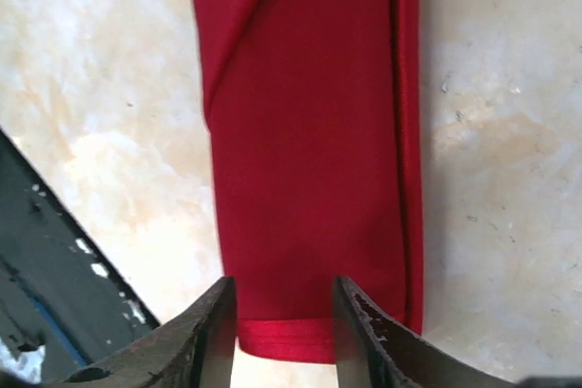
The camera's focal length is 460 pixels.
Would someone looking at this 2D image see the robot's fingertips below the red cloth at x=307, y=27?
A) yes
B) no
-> A) yes
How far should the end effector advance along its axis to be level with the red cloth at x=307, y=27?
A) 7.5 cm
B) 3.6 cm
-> A) 7.5 cm
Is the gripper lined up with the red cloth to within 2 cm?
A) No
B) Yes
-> A) No
